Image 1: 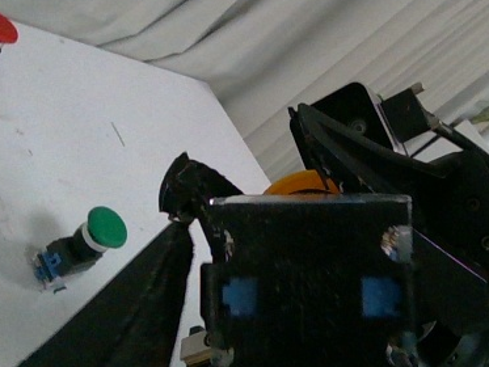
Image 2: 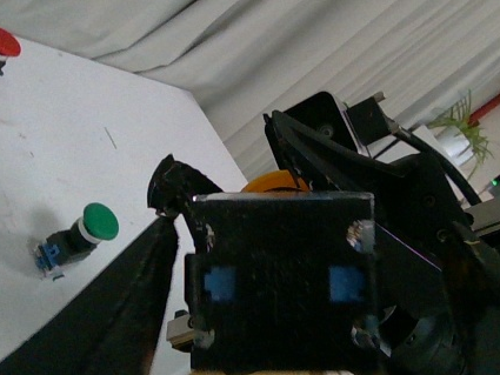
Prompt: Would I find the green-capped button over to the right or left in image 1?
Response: Left.

